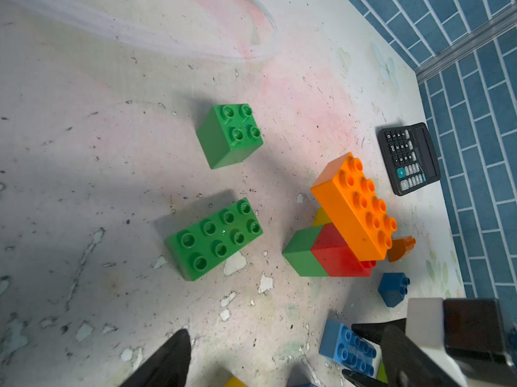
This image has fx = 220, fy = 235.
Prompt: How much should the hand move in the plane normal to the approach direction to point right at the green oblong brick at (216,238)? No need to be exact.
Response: 2 inches to the left / 0 inches up.

